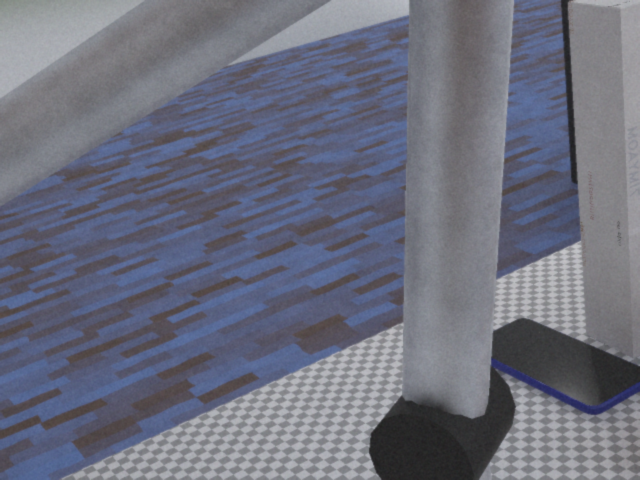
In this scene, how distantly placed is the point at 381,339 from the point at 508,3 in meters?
0.501

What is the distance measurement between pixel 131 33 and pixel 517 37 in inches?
191.47

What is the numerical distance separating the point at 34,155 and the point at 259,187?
120.01 inches

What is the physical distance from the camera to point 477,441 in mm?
561

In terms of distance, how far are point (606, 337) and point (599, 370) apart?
5.5 centimetres

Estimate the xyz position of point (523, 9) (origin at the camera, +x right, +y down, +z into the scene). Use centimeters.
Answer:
(116.0, -131.4, 577.8)

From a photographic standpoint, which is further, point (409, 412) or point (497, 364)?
point (497, 364)

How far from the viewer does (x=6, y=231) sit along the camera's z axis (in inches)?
139.62

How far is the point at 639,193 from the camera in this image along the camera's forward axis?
2.569 feet

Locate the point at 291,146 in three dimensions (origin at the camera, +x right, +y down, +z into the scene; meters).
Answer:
(-0.112, -0.367, 3.978)

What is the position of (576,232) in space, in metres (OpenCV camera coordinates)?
(0.712, -0.021, 2.813)

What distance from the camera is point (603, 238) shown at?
819 millimetres

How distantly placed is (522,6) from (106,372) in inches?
163.28

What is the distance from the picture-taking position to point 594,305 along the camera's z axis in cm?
85.7

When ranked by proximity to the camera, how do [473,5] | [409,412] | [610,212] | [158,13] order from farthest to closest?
[610,212], [409,412], [158,13], [473,5]

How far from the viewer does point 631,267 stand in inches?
31.55

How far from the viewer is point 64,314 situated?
2.819 meters

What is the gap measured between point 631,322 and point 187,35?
487 mm

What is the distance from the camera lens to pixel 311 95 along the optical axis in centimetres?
467.8

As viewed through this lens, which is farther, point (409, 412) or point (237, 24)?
point (409, 412)

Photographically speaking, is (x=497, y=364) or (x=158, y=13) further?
(x=497, y=364)

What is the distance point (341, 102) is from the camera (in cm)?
448.2

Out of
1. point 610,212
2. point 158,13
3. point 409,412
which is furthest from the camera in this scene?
point 610,212
